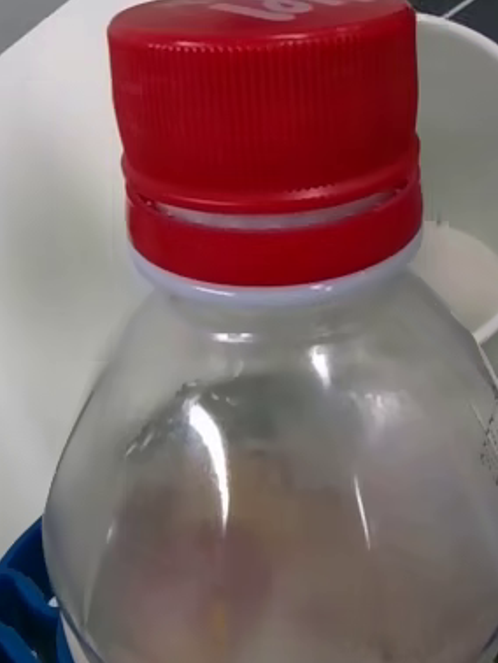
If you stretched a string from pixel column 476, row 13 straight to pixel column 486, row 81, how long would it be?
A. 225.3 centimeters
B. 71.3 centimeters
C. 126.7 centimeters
C. 126.7 centimeters
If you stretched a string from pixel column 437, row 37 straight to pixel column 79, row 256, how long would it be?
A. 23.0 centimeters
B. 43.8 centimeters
B. 43.8 centimeters
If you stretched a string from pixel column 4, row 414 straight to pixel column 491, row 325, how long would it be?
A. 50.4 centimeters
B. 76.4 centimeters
A. 50.4 centimeters
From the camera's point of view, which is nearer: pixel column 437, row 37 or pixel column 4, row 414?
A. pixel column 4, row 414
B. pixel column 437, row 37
B. pixel column 437, row 37
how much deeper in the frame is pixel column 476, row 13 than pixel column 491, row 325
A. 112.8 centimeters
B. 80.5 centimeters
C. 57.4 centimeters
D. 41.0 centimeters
A. 112.8 centimeters
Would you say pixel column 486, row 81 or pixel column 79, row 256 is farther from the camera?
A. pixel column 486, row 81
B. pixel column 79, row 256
B. pixel column 79, row 256
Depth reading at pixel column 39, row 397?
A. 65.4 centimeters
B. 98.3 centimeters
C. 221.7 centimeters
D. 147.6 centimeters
A. 65.4 centimeters
